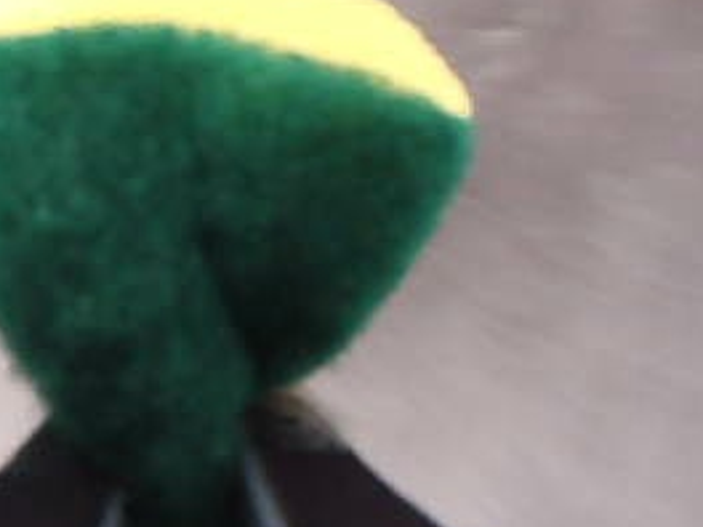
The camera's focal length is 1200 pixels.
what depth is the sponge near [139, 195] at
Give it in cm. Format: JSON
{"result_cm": 9.6}

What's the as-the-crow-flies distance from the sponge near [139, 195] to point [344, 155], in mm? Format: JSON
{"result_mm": 19}

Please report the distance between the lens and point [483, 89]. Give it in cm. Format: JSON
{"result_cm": 25.6}

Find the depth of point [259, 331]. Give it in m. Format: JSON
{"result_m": 0.109}

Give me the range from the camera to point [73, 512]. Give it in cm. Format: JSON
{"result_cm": 9.1}

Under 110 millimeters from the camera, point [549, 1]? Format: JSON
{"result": false}

